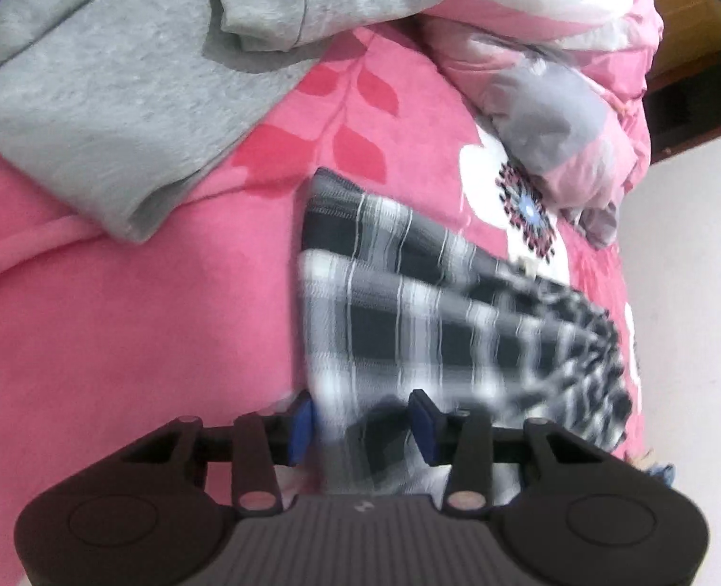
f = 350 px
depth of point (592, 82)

The camera is 362 mm from point (592, 82).

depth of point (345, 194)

The camera is 176 mm from point (345, 194).

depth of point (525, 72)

The camera is 308 mm from point (525, 72).

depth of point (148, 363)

The camera is 116 mm from point (148, 363).

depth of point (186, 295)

The camera is 133 mm from point (186, 295).

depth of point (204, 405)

The camera is 125 mm from point (204, 405).

